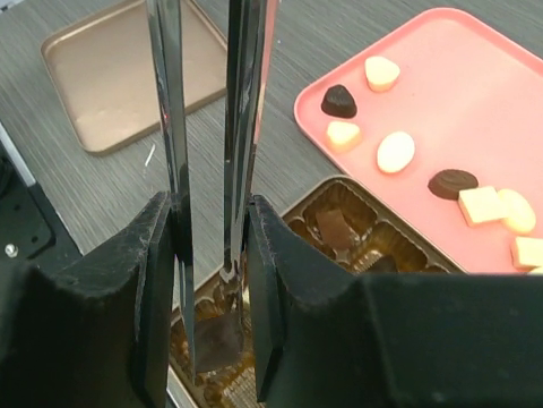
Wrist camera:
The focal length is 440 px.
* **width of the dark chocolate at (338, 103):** 0.029 meters
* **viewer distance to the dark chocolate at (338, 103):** 0.408 meters
